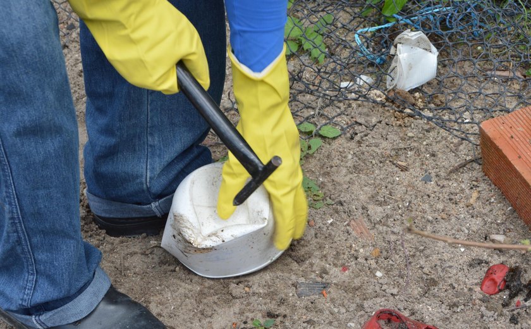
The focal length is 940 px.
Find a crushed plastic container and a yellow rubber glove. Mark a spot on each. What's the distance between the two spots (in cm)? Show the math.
Crushed plastic container: at (217, 233), depth ≈ 142.9 cm
Yellow rubber glove: at (267, 144), depth ≈ 139.8 cm
Gap in the image plane ≈ 15.5 cm
Depth gap = 142.9 - 139.8 = 3.1 cm
Straight-line distance = √(gap in the image plane² + depth gap²) = √(15.5² + 3.1²) = 15.8 cm
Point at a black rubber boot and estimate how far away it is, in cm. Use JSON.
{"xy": [131, 225], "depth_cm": 157.2}
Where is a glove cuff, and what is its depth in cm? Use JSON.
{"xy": [251, 71], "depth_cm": 134.8}
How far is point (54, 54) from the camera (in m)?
1.188
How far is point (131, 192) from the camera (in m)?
1.515
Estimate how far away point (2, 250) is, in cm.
124.8
